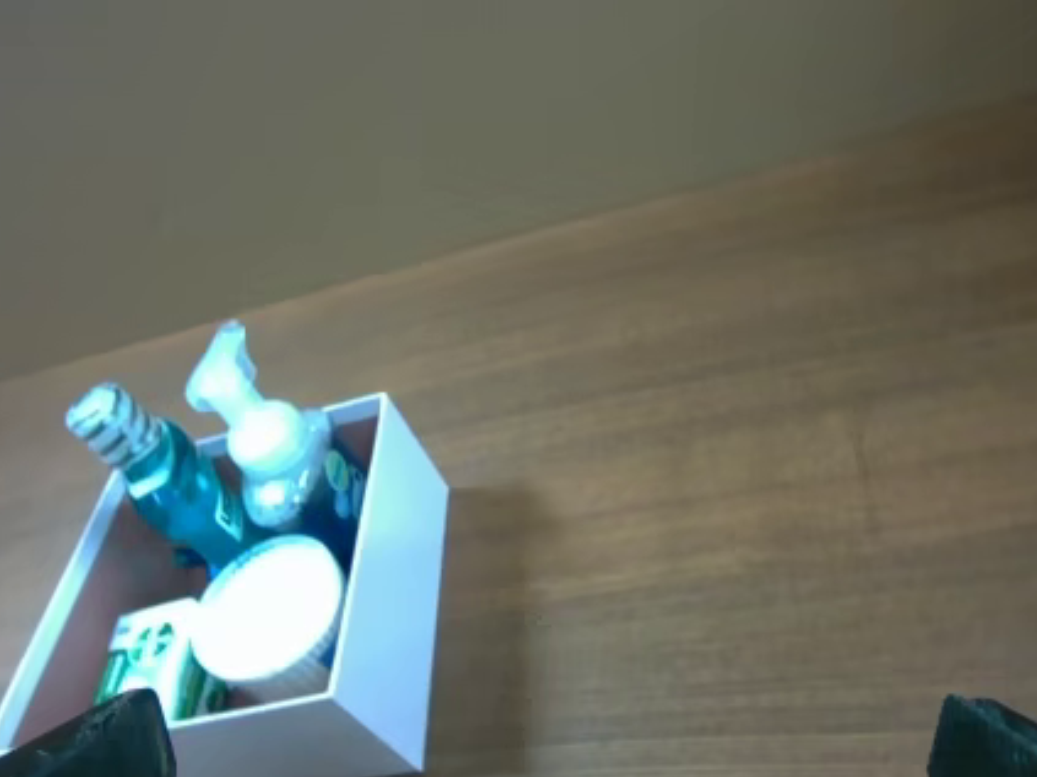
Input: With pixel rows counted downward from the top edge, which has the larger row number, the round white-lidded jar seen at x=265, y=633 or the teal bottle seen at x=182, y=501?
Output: The round white-lidded jar.
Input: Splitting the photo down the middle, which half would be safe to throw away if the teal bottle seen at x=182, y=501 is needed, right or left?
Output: Right.
